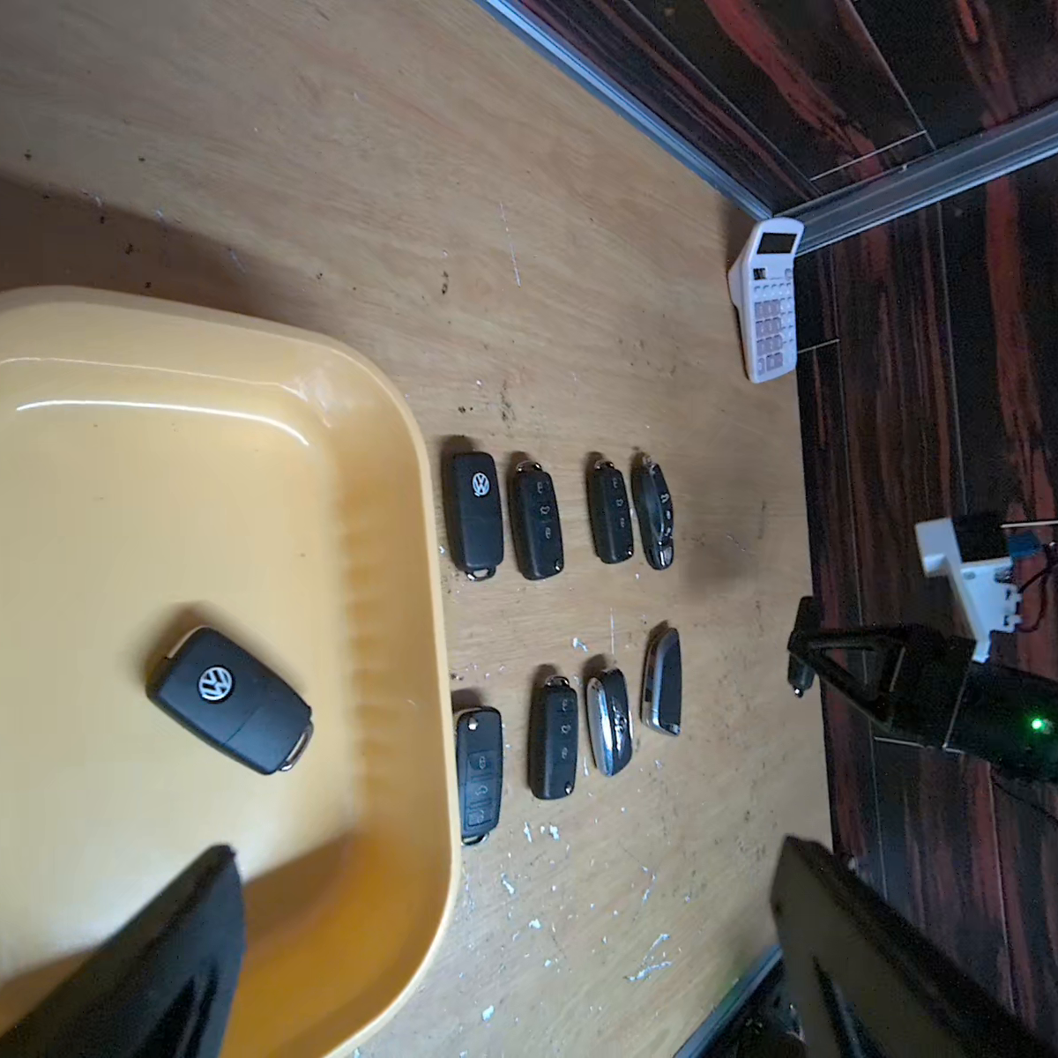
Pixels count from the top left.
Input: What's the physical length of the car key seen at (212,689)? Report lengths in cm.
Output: Physically, the car key seen at (212,689) is about 6.8 centimetres in length.
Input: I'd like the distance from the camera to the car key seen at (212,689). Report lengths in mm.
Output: The distance between the lens and the car key seen at (212,689) is 233 millimetres.
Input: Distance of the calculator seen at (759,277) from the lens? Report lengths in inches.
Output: The depth of the calculator seen at (759,277) is 24.4 inches.
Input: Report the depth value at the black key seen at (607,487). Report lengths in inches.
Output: The black key seen at (607,487) is at a depth of 17.0 inches.
